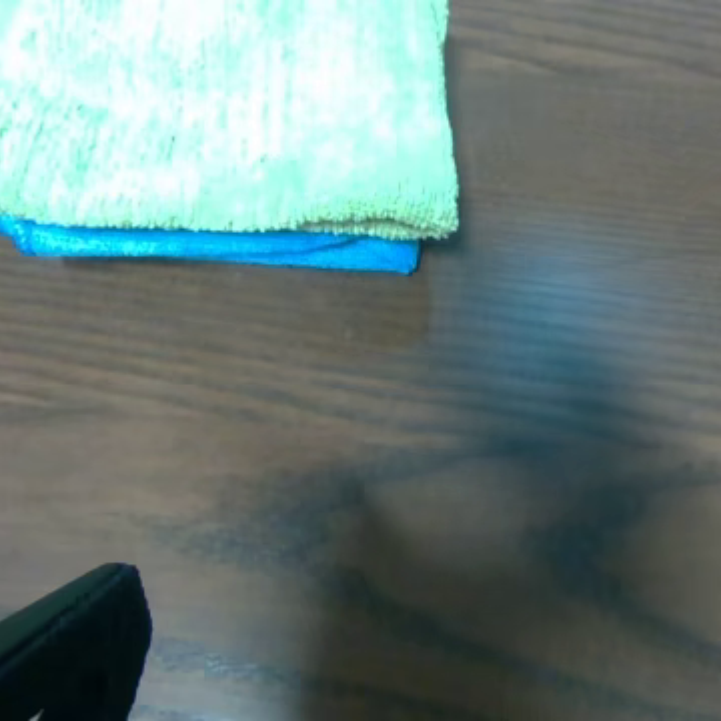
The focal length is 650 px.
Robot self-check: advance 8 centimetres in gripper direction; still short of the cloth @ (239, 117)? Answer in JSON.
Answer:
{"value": true}
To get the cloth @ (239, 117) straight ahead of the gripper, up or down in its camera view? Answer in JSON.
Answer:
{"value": "up"}
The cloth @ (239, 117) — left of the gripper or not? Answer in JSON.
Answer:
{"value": true}
